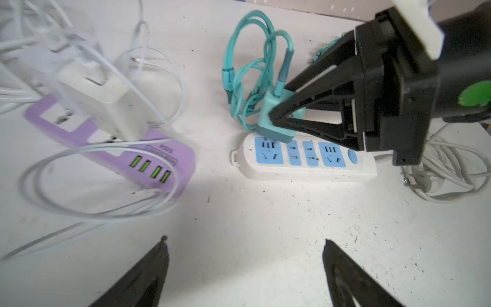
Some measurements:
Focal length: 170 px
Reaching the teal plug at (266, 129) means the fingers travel 2.3 cm to the right, 2.4 cm up and 10.8 cm forward.
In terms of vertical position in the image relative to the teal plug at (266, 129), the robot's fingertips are further down.
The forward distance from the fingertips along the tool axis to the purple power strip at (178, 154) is 9.4 cm.
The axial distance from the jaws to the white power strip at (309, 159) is 12.6 cm.
